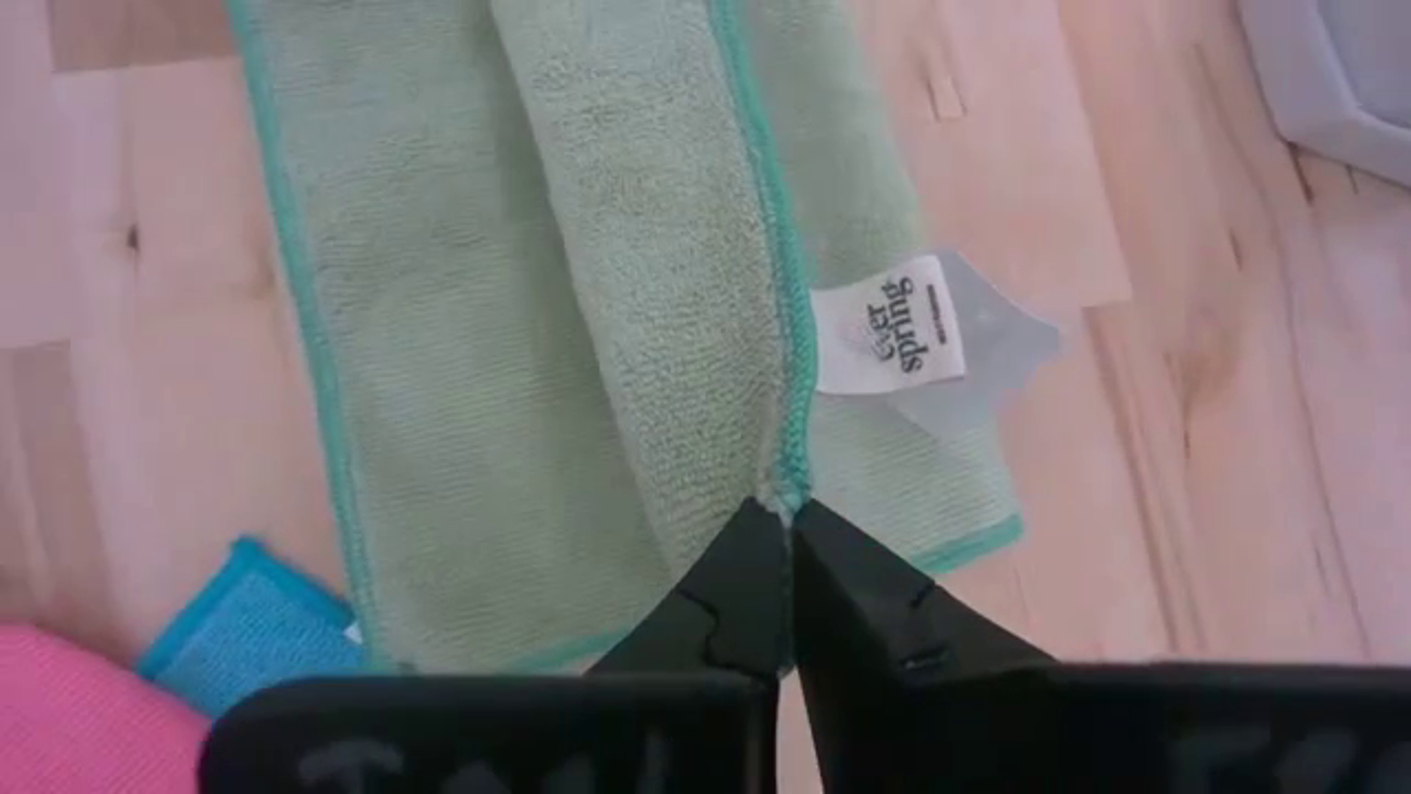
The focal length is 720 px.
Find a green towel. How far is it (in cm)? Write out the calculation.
Location: (532, 305)
Opposite edges: (307, 352), (918, 225)
Size in pixels = sqrt((918 - 307)**2 + (352 - 225)**2) = 624 px
Physical size ~ 17.8 cm
Distance = focal length * physical size / size in pixels = 720 * 17.8 / 624 = 20.5 cm
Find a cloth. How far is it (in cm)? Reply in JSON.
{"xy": [256, 636], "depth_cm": 18.1}
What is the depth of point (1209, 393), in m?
0.239
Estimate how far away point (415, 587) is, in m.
0.190
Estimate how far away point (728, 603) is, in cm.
7.0
